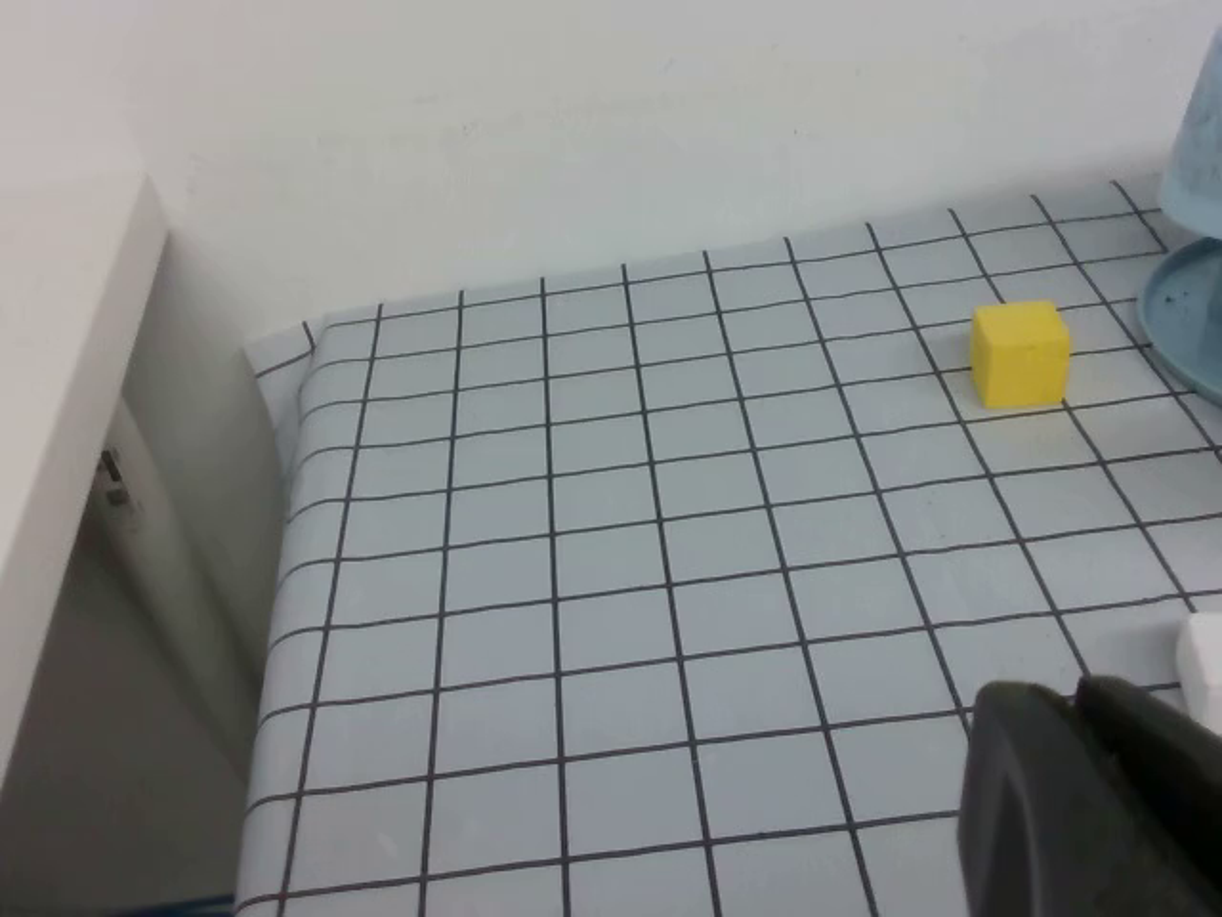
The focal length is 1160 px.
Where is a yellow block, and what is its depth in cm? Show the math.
Location: (1020, 354)
Opposite edges: (1021, 302), (1021, 409)
Size in pixels = 409 − 302 = 107 px
Physical size ≈ 5.3 cm
Distance from the camera = focal length × physical size ÷ size in pixels = 1160 × 5.3 ÷ 107 = 57.5 cm
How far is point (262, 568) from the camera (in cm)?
88.2
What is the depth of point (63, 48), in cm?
62.8
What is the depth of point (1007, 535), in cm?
51.2
